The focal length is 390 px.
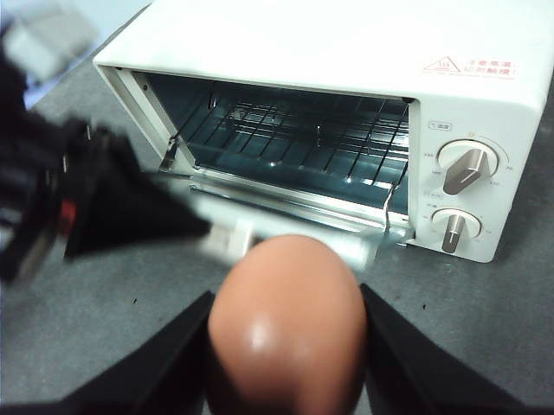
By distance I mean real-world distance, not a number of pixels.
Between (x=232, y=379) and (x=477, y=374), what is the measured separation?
0.049m

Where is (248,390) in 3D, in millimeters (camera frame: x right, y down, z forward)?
(-7, 38, 81)

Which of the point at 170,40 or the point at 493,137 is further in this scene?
the point at 170,40

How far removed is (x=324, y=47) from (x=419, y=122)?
8.8cm

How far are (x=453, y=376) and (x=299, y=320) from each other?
0.102 ft

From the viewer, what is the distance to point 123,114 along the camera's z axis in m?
0.664

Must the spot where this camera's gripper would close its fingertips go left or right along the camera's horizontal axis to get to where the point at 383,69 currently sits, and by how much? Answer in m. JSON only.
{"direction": "right", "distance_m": 0.062}

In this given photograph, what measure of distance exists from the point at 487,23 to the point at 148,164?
0.461m

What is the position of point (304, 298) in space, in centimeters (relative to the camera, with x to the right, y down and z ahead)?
(0.5, 2.1, 8.8)

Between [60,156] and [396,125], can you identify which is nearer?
[60,156]

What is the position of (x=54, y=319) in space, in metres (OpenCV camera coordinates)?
(-0.260, 0.129, 0.446)

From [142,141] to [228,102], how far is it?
0.180 m

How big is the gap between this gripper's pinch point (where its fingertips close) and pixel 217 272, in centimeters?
32.0

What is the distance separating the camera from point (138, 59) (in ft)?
1.102

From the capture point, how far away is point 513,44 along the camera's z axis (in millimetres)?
232

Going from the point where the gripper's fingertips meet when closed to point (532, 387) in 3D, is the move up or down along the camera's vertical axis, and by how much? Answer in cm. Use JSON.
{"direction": "down", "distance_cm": 11.0}

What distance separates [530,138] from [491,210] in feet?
0.239

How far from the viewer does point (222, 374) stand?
85 millimetres

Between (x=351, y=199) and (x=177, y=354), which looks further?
(x=351, y=199)

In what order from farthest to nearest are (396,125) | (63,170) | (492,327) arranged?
1. (396,125)
2. (492,327)
3. (63,170)

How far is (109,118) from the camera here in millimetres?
667

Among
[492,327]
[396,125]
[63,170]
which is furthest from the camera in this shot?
[396,125]

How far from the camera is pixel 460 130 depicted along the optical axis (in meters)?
0.237

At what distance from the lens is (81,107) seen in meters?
0.709

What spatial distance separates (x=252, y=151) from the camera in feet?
1.645

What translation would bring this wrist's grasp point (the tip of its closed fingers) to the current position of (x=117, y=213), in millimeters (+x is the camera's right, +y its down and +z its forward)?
(-103, -26, 116)

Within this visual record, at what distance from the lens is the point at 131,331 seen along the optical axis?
41.3cm
